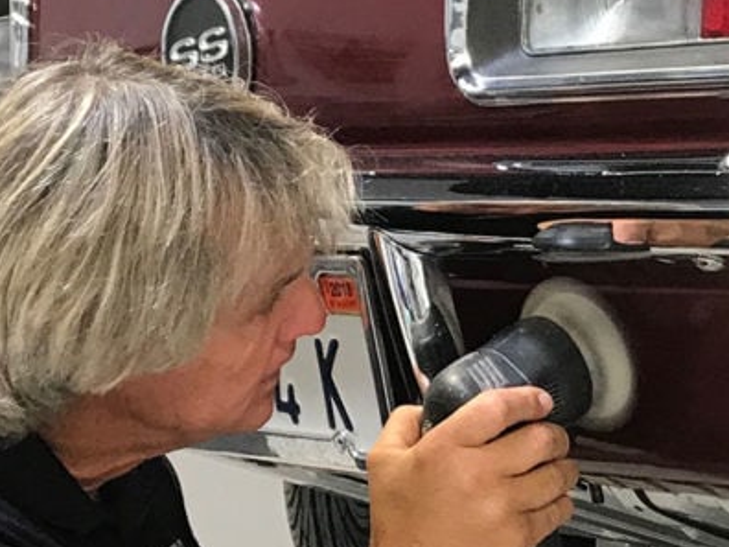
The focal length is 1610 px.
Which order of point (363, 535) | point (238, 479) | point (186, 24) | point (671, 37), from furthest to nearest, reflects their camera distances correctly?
point (238, 479) → point (363, 535) → point (186, 24) → point (671, 37)

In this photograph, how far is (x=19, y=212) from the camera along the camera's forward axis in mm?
1182

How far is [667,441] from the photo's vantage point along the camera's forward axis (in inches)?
44.0

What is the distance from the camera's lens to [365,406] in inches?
54.9

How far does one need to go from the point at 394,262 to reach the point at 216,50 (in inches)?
11.4

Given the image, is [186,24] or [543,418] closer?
[543,418]

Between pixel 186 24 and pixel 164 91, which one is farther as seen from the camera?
pixel 186 24

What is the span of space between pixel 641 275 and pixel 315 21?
39 centimetres

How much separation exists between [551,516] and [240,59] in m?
0.48

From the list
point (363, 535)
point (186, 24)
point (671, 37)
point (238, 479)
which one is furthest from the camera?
point (238, 479)

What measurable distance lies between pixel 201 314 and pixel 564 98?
1.02 ft

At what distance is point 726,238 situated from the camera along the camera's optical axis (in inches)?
39.1

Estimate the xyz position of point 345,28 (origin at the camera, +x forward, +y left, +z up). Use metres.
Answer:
(1.29, 0.02, 0.20)

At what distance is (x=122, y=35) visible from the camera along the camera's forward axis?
1507 millimetres

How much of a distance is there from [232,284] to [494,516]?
0.88 ft

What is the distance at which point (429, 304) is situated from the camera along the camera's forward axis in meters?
1.22

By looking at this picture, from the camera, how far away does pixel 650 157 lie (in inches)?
41.5

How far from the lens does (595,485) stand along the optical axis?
4.09ft

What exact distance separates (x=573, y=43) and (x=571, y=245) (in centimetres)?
15

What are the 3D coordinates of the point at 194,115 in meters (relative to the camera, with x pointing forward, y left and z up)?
(1.22, 0.13, 0.12)

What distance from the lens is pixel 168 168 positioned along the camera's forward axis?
3.84ft

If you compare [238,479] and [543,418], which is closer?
[543,418]

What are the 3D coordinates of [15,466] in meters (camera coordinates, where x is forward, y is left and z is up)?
(1.28, 0.28, -0.15)
